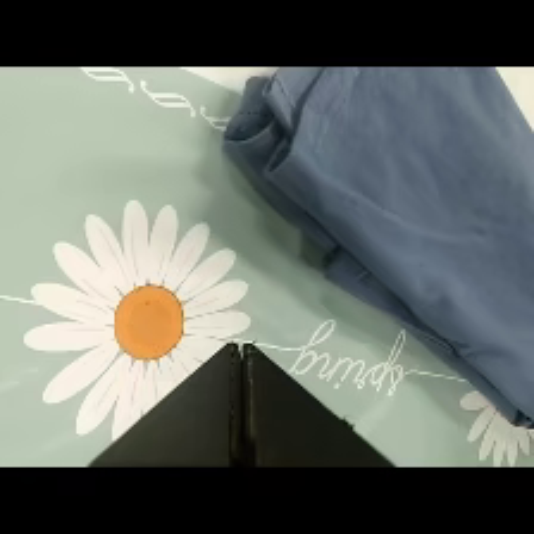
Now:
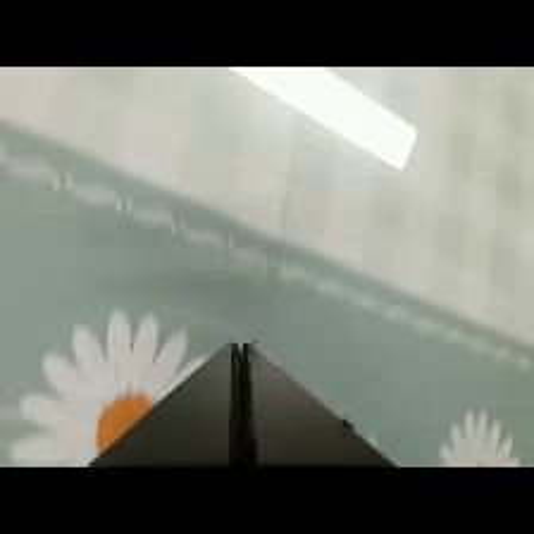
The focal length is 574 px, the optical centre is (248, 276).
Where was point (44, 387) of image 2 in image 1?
[56, 275]
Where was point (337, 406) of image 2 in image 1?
[362, 308]
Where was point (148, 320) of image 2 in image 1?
[167, 211]
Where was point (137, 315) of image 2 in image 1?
[154, 205]
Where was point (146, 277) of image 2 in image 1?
[164, 164]
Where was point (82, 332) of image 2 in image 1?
[96, 220]
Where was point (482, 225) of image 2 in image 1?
[529, 121]
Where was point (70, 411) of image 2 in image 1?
[85, 301]
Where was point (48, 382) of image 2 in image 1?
[62, 271]
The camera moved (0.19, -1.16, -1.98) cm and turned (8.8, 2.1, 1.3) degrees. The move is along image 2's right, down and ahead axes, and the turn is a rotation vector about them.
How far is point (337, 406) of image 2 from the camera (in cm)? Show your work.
Match in image 1: (362, 308)
Lens distortion: small
Without the rotation = (362, 308) rotated by (-8.8, -2.1, -1.3) degrees = (344, 395)
Disparity in y = 395 - 406 = -11 px
Pixels from centre = 395 - 276 = 119 px
Depth = (focal length · move down - pixels from centre · move ahead) / disparity = (574 · (-1.16) - 119 · (-1.98)) / (-11) = (-665.84 - (-235.62)) / (-11) = -430.22 / (-11) = 39.1 cm
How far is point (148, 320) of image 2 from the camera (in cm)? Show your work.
Match in image 1: (167, 211)
Lens distortion: small
Without the rotation = (167, 211) rotated by (-8.8, -2.1, -1.3) degrees = (145, 301)
Disparity in y = 301 - 320 = -19 px
Pixels from centre = 301 - 276 = 25 px
Depth = (focal length · move down - pixels from centre · move ahead) / disparity = (574 · (-1.16) - 25 · (-1.98)) / (-19) = (-665.84 - (-49.5)) / (-19) = -616.34 / (-19) = 32.4 cm
